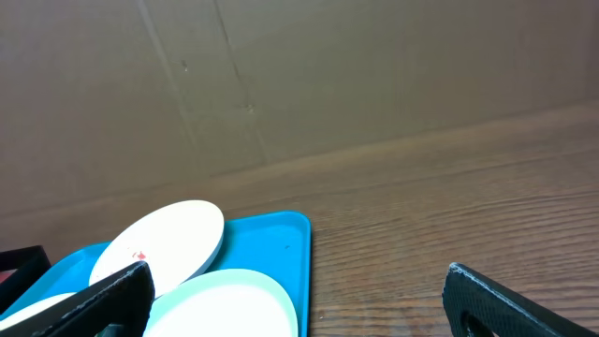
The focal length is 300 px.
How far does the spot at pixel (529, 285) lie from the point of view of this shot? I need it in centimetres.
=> 26.7
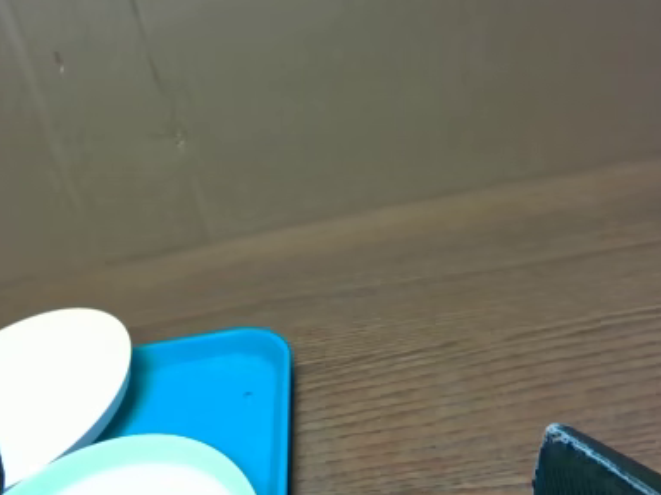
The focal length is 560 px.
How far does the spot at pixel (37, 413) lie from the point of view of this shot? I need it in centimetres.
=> 40.3
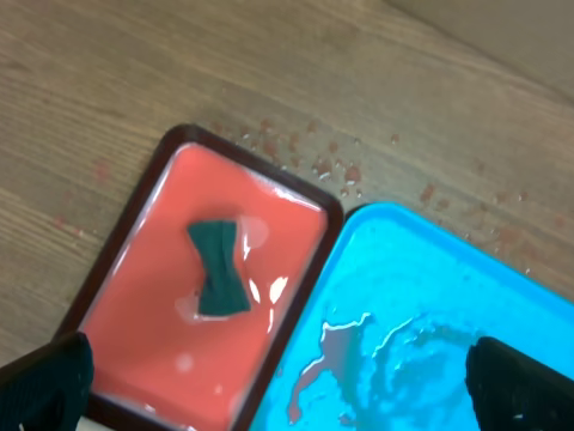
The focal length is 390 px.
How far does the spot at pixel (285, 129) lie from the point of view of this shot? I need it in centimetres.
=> 41.6
